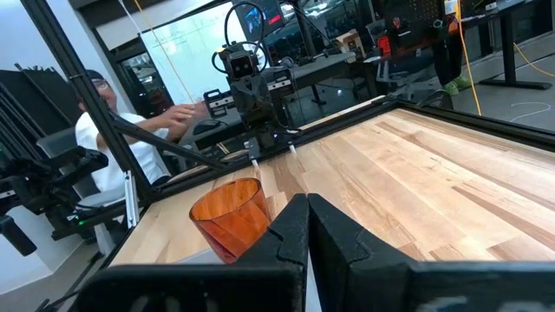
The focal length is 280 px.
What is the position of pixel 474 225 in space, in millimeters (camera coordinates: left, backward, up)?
(-212, -309, -75)

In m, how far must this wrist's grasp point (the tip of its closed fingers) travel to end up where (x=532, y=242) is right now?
0.28

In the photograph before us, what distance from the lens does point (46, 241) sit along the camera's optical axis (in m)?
2.68

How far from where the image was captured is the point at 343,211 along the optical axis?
0.42 metres

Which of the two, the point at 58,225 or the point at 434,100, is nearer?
the point at 434,100

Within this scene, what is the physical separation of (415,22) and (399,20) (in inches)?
4.80

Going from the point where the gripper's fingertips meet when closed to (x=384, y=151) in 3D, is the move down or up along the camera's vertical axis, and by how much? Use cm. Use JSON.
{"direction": "up", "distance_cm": 3.1}

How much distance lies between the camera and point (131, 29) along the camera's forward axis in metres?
2.91

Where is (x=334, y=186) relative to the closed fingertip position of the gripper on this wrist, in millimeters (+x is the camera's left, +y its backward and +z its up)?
(-80, -390, -33)

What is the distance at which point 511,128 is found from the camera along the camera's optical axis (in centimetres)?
44.0

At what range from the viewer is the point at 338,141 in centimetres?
68.3

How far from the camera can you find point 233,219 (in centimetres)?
29.1

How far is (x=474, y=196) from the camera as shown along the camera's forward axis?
13.84 inches

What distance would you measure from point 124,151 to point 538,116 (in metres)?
2.83

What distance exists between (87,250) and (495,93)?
4525mm

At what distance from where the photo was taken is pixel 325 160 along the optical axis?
1.995 feet

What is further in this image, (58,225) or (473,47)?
(473,47)

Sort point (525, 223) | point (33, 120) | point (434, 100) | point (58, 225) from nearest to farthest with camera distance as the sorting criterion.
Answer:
1. point (525, 223)
2. point (434, 100)
3. point (58, 225)
4. point (33, 120)

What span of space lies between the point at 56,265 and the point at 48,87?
1.69 m

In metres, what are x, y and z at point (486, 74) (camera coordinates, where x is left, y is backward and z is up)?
(-2.500, -3.431, 1.017)

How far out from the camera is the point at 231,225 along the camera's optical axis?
29.2 centimetres

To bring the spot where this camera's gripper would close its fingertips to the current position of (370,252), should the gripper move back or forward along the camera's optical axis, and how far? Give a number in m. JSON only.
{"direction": "back", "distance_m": 0.046}

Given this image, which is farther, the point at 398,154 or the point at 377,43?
the point at 377,43

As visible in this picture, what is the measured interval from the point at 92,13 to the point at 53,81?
91.3cm

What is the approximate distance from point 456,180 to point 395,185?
3.26 inches

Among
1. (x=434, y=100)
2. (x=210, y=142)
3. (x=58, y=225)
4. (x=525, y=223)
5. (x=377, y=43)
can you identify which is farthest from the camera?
(x=377, y=43)

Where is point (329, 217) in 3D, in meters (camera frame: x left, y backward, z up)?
(-0.013, -0.083, -0.018)
